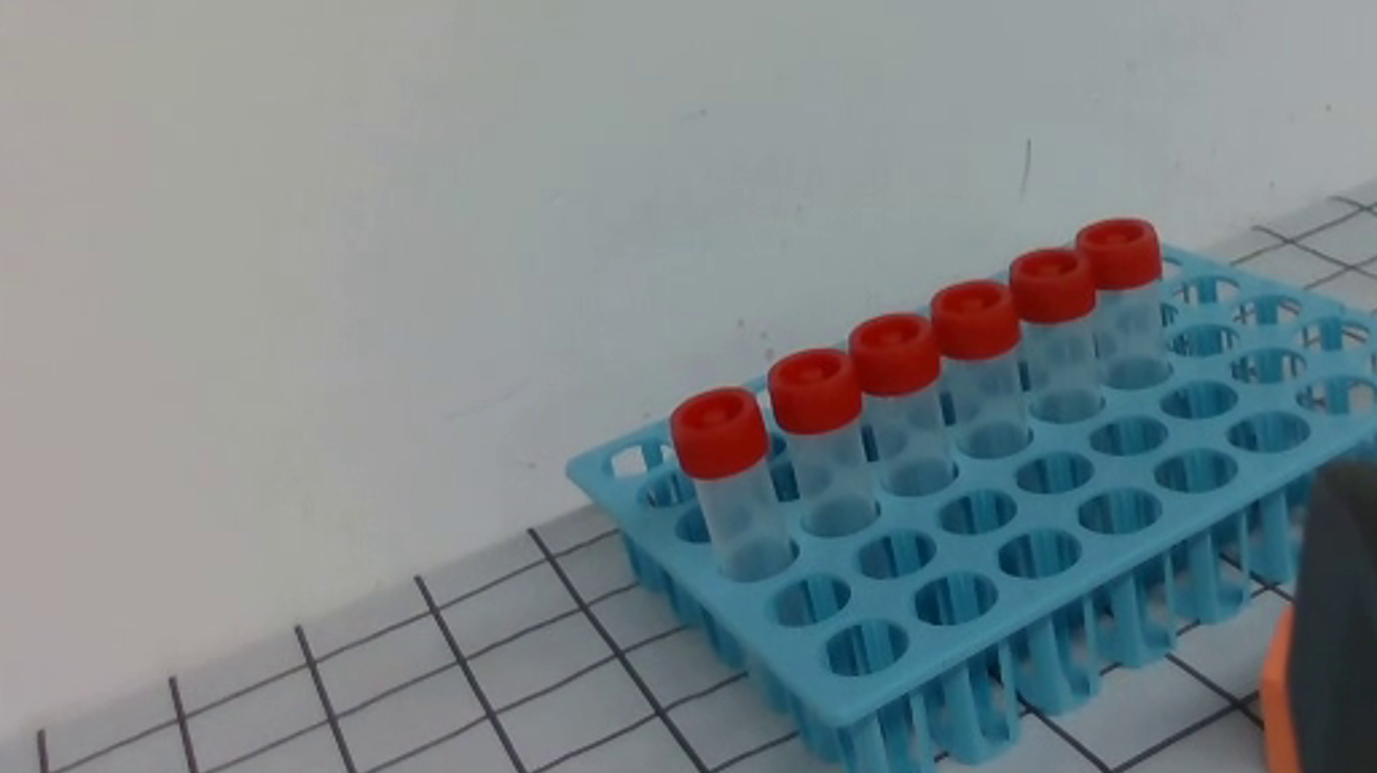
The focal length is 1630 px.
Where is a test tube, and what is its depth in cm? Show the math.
Pixel: (718, 425)
Edge pixels: (705, 393), (766, 576)
Size in pixels = sqrt((766 - 705)^2 + (576 - 393)^2) = 193 px
Real size: about 6.4 cm
Depth = focal length * real size / size in pixels = 1630 * 6.4 / 193 = 54.1 cm
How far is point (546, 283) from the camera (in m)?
0.667
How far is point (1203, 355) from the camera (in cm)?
63.2
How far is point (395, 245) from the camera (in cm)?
63.6
